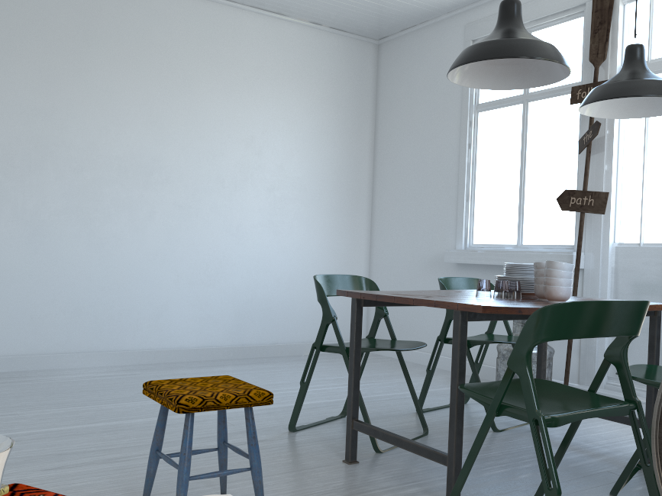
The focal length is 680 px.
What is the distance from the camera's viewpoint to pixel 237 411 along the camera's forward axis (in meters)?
4.69

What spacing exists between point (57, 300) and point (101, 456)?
2.85 meters

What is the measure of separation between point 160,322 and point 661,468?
16.5 ft

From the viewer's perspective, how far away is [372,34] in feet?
25.7

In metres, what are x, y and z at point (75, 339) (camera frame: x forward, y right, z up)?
(6.12, -2.33, -0.83)

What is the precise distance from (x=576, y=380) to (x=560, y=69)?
293cm

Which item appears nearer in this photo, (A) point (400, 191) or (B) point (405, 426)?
(B) point (405, 426)

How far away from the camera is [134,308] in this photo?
6.42 m

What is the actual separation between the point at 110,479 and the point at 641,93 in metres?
3.66

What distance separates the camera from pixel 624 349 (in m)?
2.81

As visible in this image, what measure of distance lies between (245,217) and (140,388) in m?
2.35

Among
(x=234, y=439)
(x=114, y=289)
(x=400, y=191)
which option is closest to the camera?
(x=234, y=439)

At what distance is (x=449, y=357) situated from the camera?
6.86 meters

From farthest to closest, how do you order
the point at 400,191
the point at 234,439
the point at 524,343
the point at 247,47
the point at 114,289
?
the point at 400,191 → the point at 247,47 → the point at 114,289 → the point at 234,439 → the point at 524,343

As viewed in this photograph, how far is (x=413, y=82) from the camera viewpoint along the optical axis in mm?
7503

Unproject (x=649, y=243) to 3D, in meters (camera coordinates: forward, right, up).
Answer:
(5.24, 2.44, 0.03)

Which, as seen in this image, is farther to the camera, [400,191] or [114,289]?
[400,191]

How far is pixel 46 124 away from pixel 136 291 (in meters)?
1.71

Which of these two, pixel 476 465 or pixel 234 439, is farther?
pixel 234 439

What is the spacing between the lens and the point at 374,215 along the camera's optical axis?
26.2 feet

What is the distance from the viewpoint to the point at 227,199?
6.97 meters

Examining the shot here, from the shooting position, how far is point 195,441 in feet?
12.8

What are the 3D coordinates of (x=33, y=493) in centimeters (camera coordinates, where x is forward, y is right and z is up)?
(149, -66, -55)
